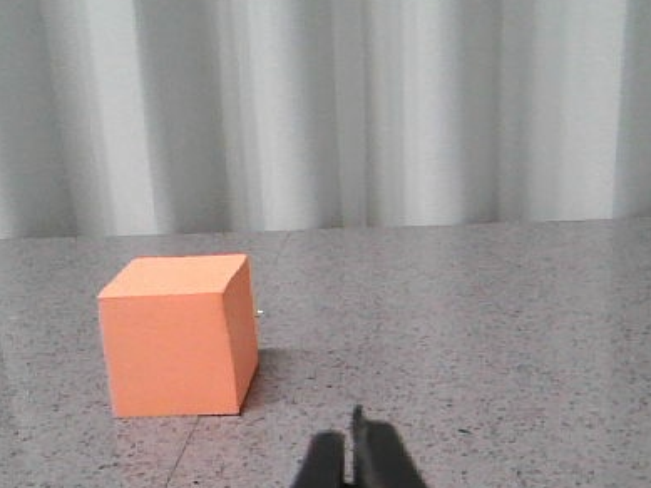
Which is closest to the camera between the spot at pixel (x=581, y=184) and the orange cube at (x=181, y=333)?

Pretty sure it's the orange cube at (x=181, y=333).

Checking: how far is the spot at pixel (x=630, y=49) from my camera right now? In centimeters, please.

Maybe 66.2 cm.

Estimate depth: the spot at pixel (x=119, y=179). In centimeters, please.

Close to 72.8 cm.

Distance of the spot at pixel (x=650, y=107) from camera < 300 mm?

No.

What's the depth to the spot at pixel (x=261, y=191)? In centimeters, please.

73.1 cm.

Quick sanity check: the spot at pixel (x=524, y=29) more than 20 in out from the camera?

Yes.

